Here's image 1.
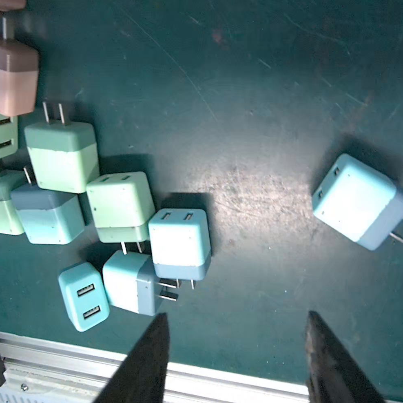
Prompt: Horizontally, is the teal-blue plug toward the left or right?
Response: Left

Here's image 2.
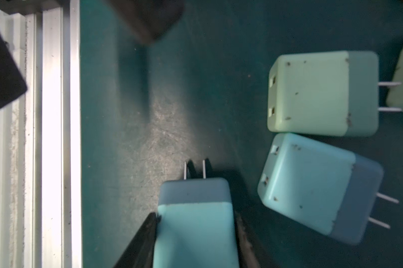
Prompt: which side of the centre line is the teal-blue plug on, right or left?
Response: Right

